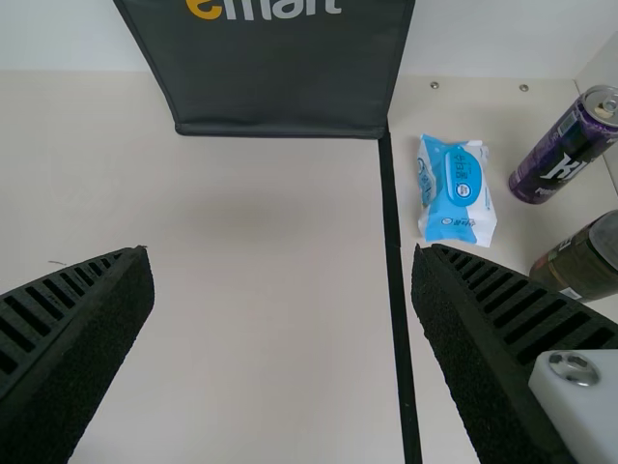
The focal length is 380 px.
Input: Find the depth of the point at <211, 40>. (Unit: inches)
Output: 16.2 inches
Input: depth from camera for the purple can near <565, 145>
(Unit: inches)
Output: 16.1 inches
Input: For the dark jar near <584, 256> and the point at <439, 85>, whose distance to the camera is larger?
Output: The point at <439, 85>
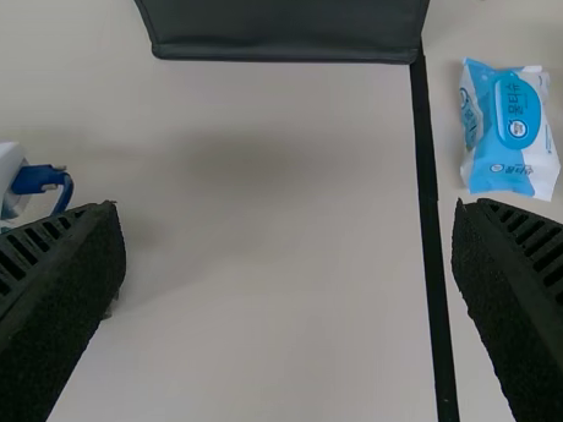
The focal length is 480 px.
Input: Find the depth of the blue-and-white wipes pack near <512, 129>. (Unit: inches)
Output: 16.6 inches
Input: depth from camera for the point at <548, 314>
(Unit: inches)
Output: 2.8 inches
